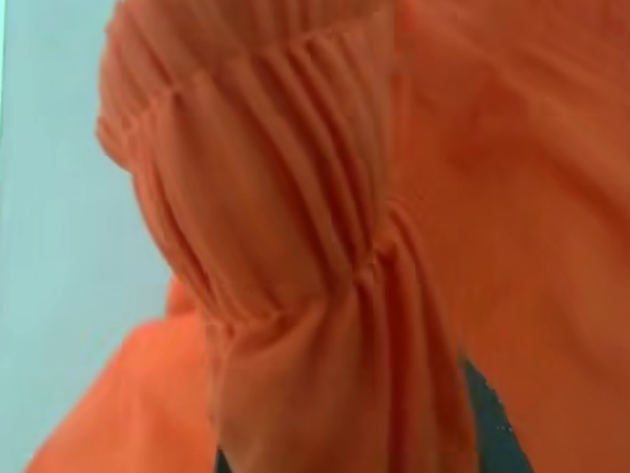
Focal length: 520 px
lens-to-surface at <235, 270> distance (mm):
64
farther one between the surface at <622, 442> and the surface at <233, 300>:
surface at <622, 442>
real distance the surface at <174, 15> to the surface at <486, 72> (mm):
134
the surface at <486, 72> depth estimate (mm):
174
